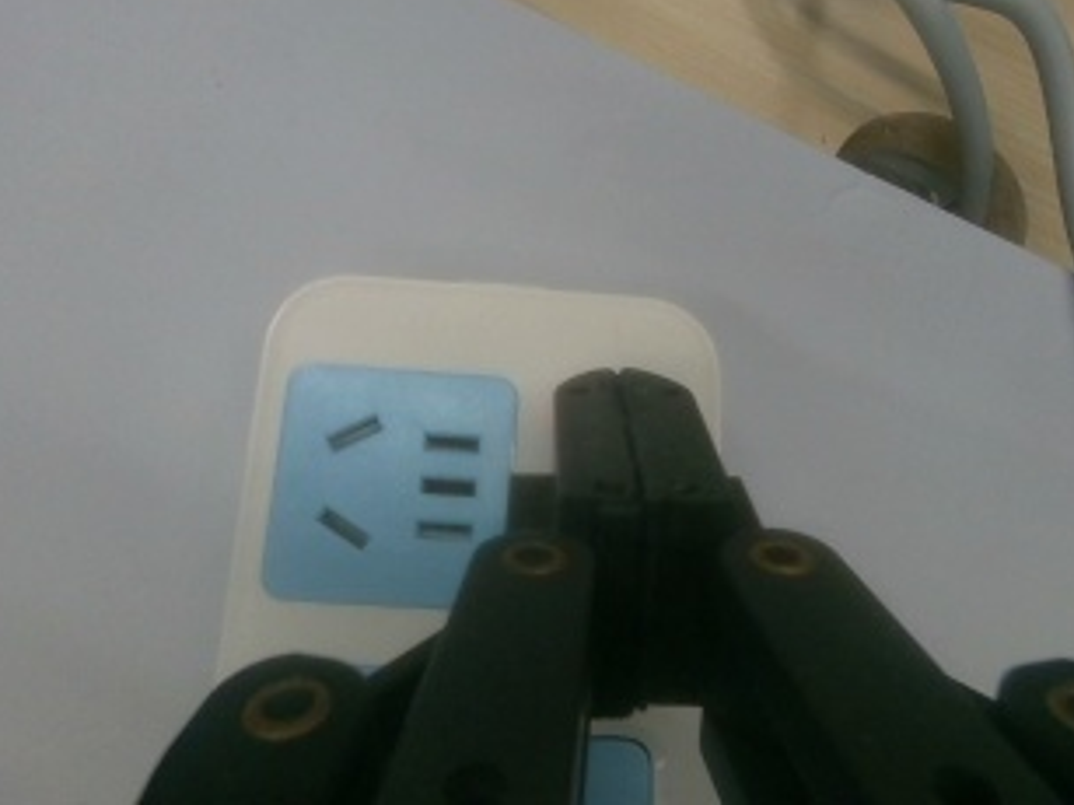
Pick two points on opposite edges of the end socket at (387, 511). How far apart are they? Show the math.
True size ≈ 3.4 cm
Endpoints: (380, 604), (400, 367)
Size in the image = √((400 - 380)² + (604 - 367)²) = 238 px
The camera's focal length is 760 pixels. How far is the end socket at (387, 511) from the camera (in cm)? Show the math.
Distance = focal length × true size / size in the image = 760 × 3.4 / 238 = 10.9 cm
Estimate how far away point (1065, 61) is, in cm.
16.2
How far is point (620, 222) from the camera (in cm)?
15.5
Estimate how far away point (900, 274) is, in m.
0.157
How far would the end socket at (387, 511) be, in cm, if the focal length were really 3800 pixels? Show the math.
Distance = focal length × true size / size in the image = 3800 × 3.4 / 238 = 54.3 cm
